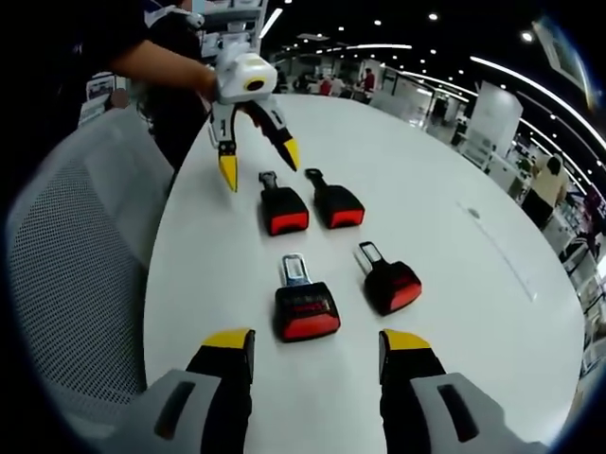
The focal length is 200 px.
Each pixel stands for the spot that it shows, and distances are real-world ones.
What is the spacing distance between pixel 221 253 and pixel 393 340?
0.20 meters

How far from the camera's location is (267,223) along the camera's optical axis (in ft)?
0.78

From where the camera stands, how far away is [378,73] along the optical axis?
161.06 inches

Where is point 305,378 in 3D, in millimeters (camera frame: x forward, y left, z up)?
(135, 4, -119)

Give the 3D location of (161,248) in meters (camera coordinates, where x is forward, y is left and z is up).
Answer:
(0.205, 0.189, -0.017)

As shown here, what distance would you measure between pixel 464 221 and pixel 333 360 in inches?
14.92

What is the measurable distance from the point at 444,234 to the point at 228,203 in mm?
354

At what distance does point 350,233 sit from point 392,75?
6292 millimetres

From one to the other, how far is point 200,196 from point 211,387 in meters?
0.30

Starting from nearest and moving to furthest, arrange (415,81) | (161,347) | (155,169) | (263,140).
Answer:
(161,347) → (155,169) → (263,140) → (415,81)

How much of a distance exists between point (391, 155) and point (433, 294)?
0.43 meters

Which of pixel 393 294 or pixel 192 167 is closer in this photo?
pixel 393 294

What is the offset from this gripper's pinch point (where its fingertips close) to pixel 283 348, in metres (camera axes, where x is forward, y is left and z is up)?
(0.027, 0.027, -0.036)

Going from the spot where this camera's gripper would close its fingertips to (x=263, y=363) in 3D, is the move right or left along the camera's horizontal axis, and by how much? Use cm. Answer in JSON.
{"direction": "left", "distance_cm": 4.2}

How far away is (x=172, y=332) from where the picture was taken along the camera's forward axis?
14.1cm

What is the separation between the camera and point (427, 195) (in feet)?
1.23

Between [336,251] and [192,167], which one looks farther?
[192,167]

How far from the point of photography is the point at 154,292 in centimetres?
16.3

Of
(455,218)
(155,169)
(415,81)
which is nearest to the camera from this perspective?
(155,169)

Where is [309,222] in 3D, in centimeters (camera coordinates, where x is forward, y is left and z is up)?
(26.7, 0.1, 1.6)

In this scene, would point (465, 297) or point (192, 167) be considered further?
point (192, 167)

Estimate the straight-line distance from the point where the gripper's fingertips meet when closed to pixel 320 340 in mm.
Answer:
48

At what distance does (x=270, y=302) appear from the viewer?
0.18 metres

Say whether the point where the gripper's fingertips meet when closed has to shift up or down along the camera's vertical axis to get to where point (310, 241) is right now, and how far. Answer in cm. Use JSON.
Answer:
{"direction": "up", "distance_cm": 5.4}

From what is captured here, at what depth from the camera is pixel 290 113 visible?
0.74 metres

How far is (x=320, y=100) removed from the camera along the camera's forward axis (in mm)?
1157

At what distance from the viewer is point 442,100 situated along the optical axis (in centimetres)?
363.9
